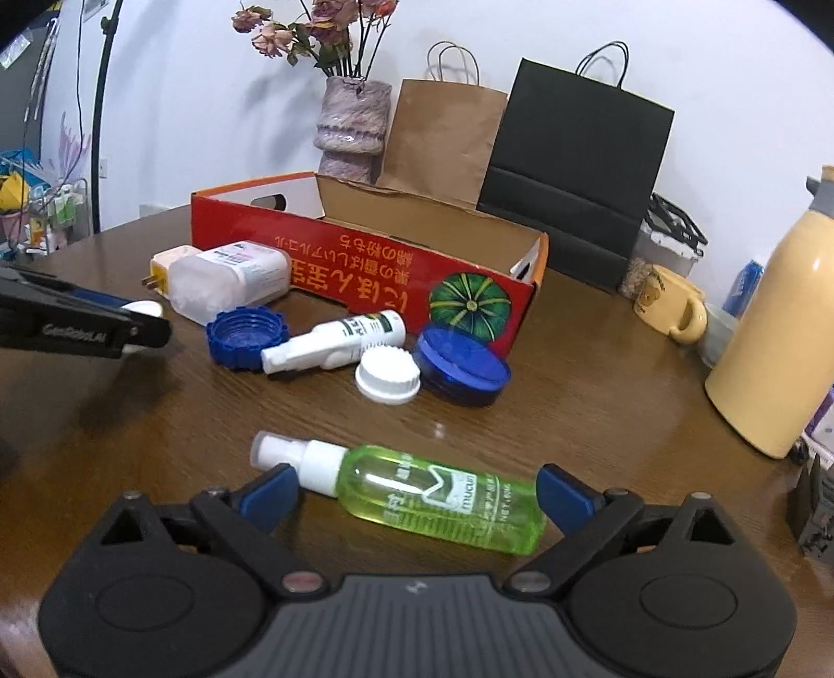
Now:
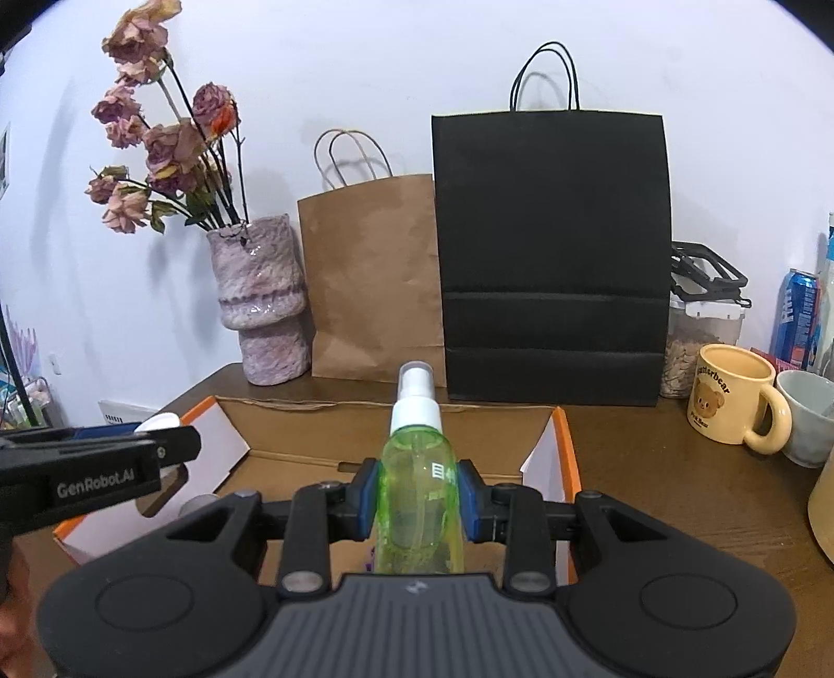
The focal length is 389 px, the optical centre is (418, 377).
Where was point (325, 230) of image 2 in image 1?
[417, 105]
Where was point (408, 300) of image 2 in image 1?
[462, 167]
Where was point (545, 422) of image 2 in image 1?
[534, 241]
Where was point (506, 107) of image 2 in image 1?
[573, 70]
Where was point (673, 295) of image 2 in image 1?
[644, 222]
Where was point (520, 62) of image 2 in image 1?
[596, 46]
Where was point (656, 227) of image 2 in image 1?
[645, 175]
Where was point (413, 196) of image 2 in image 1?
[488, 102]
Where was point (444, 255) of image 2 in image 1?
[498, 143]
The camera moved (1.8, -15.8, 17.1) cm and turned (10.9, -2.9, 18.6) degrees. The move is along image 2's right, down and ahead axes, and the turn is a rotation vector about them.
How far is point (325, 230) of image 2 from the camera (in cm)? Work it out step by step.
Match in image 1: (417, 105)
Lens distortion: too large to triangulate
Depth ≈ 50.0 cm
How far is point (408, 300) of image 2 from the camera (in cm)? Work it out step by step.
Match in image 1: (462, 167)
Lens distortion: too large to triangulate
Depth ≈ 48.2 cm
